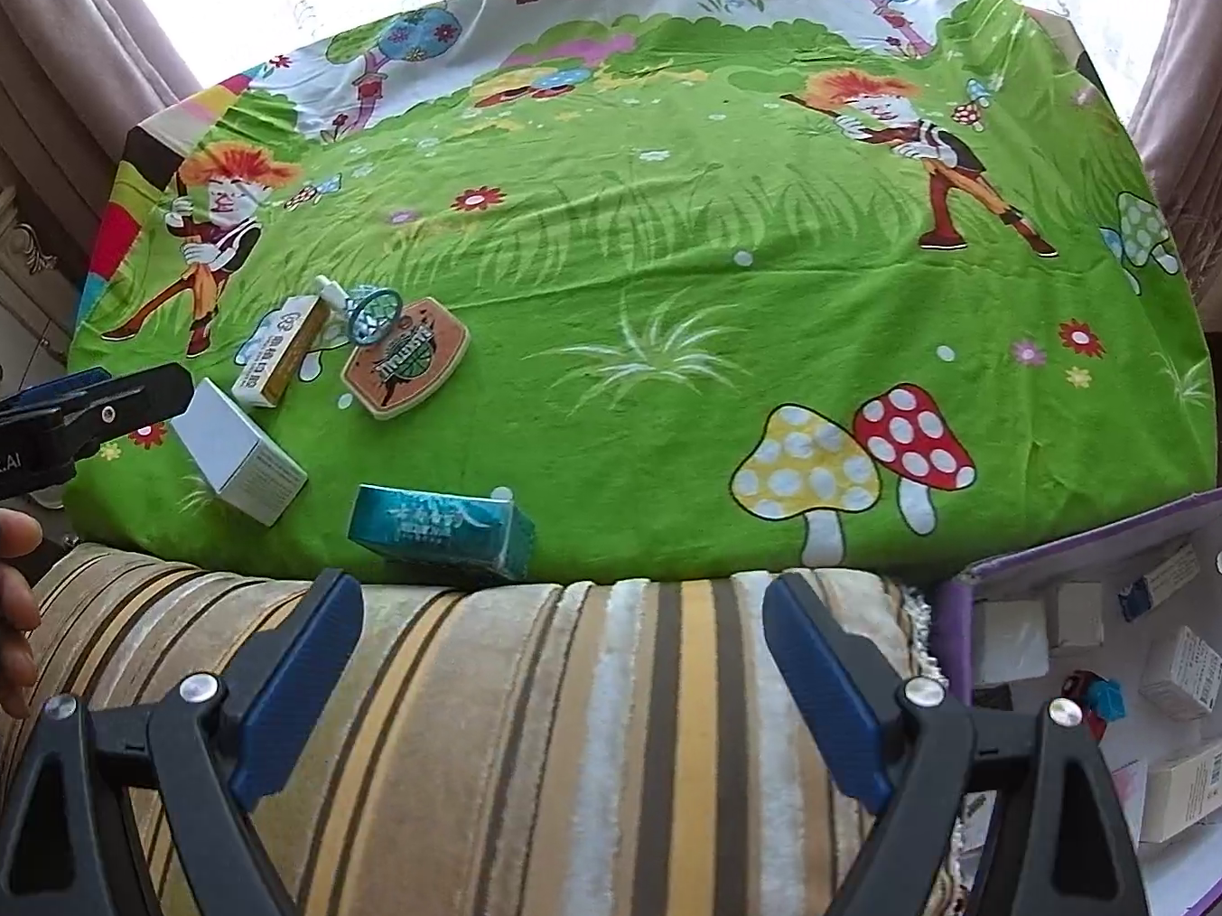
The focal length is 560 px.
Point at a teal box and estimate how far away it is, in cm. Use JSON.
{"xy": [443, 532], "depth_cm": 20.2}
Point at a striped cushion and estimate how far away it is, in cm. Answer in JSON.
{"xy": [555, 761], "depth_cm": 11.9}
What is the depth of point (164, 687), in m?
0.15
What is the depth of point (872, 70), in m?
0.39
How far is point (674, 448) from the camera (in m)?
0.24
